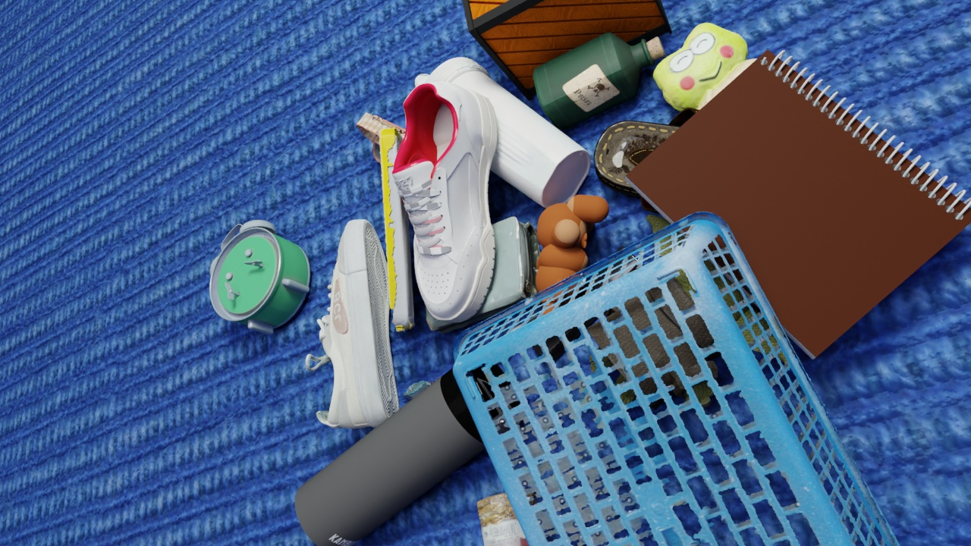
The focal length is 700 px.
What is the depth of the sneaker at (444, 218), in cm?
68.0
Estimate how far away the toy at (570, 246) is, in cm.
67.8
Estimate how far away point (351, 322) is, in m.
0.738
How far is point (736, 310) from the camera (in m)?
0.571
